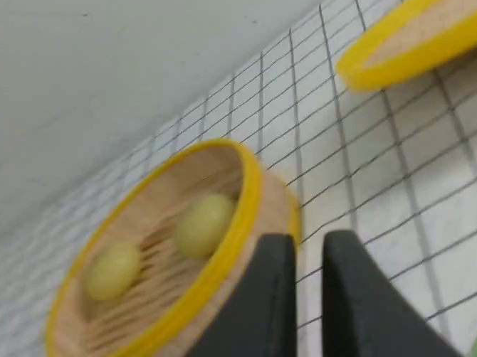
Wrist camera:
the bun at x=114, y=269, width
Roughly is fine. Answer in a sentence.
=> The span of the bun at x=114, y=269 from edge to edge is 57 mm.
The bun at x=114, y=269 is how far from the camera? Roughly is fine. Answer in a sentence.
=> Relative to the camera, the bun at x=114, y=269 sits at a depth of 551 mm.
